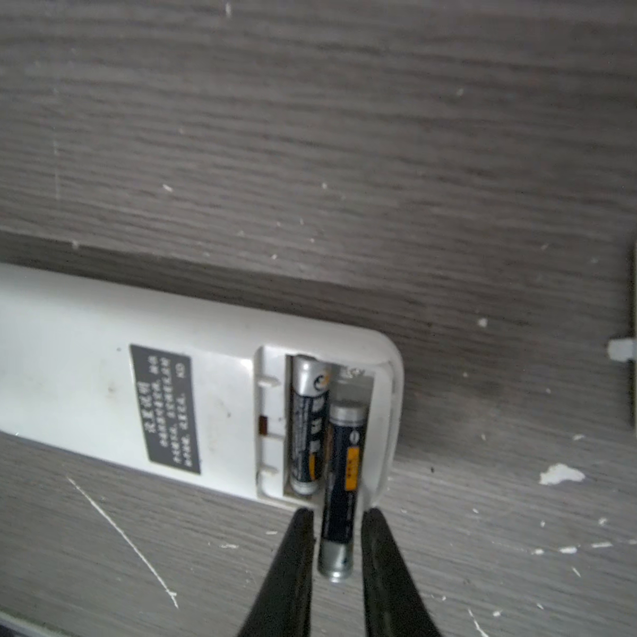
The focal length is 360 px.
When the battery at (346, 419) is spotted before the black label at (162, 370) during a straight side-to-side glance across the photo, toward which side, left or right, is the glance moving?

left

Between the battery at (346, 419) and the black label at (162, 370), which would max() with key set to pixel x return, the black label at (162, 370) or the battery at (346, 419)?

the battery

